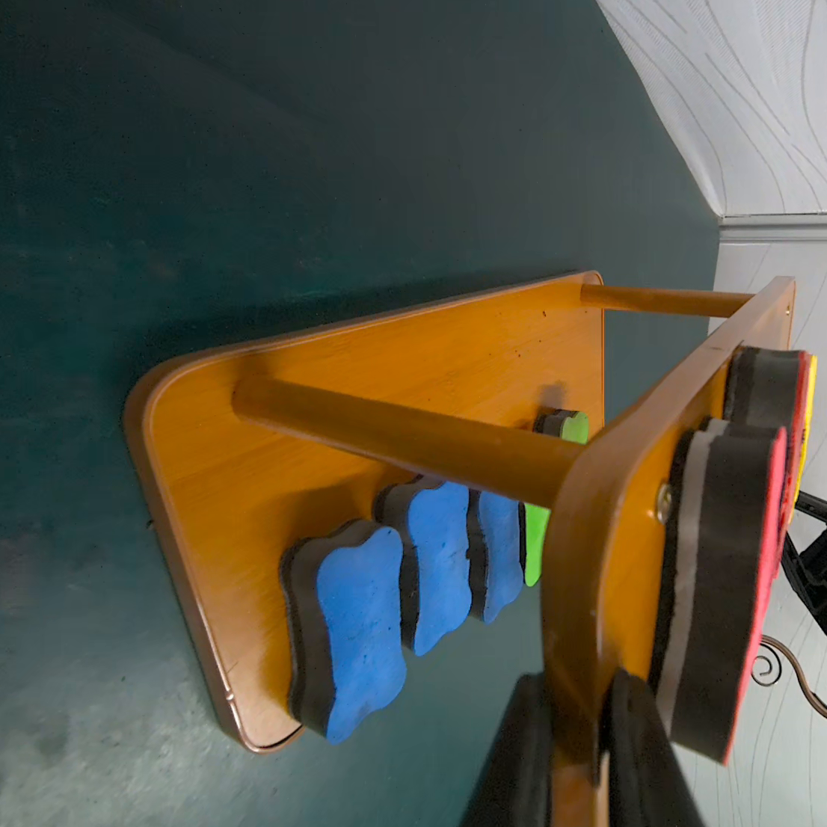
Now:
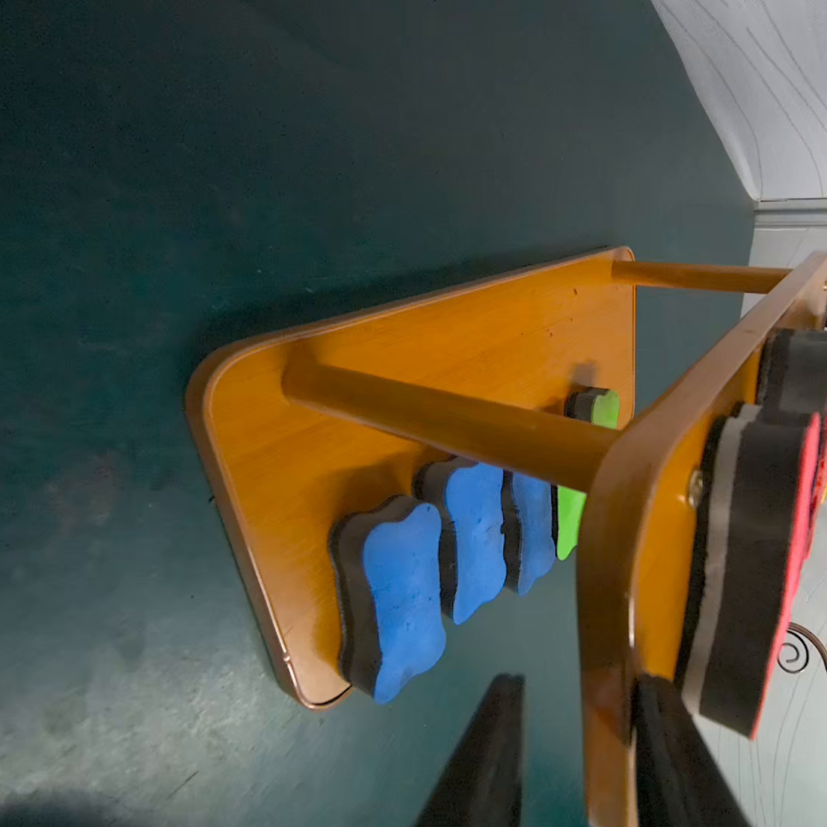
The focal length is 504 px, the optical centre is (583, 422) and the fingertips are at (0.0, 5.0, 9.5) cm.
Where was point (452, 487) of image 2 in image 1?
[414, 510]
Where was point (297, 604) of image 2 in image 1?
[244, 636]
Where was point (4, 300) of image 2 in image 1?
out of view
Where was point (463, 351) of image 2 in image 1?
[428, 370]
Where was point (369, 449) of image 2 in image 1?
[326, 470]
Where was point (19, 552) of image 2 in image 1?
out of view
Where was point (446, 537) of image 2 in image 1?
[408, 563]
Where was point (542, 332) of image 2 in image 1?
[510, 353]
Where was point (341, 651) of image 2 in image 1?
[291, 688]
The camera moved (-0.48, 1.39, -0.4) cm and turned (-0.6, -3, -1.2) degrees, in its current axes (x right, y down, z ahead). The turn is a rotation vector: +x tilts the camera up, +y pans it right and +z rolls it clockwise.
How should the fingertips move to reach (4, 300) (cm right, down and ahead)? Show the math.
Same point in image 1: out of view, so can't triangulate
Depth ≈ 11.2 cm
Right of the camera = (x - centre x) · depth / focal length = (4 - 583) · 11.2 / 504 = -12.9 cm
Down from the camera = (y - centre y) · depth / focal length = (300 - 422) · 11.2 / 504 = -2.7 cm
Offset = (right, down, depth) - fingertips = (-12.9, -2.7, 11.2) - (0.0, 5.0, 9.5) = (-12.9, -7.7, 1.7) cm
Between the fingers? no
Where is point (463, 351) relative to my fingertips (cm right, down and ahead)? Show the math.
Same point in image 1: (428, 370)
Lens distortion: small, but non-square pixels can throw off triangulation
Depth ≈ 23.3 cm
Right of the camera ≈ -5.5 cm
Down from the camera ≈ -3.1 cm
Offset = (right, down, depth) - fingertips = (-5.5, -3.1, 23.3) - (0.0, 5.0, 9.5) = (-5.5, -8.1, 13.8) cm
Between the fingers? no
